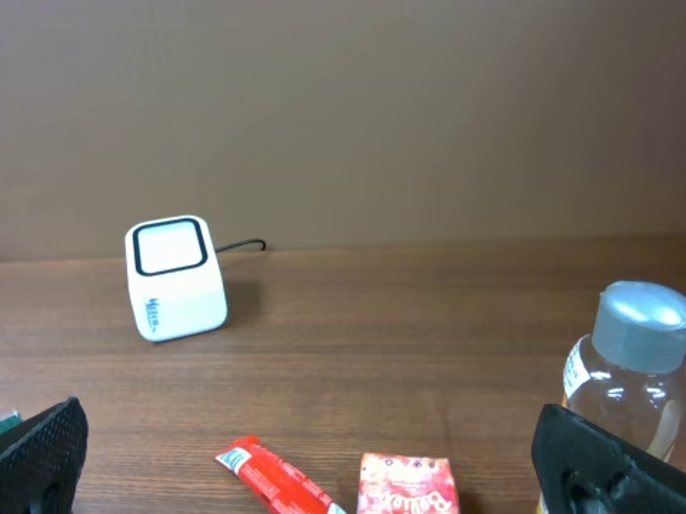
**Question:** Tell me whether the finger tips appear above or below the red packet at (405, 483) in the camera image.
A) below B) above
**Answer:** B) above

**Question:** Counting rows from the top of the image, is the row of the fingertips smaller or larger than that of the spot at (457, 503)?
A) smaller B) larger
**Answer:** A) smaller

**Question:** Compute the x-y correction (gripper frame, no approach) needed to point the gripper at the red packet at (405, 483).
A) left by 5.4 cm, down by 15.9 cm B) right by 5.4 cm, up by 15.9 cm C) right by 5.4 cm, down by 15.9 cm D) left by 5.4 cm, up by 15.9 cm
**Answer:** C) right by 5.4 cm, down by 15.9 cm

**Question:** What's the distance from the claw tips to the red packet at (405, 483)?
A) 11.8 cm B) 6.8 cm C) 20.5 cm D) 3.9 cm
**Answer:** C) 20.5 cm

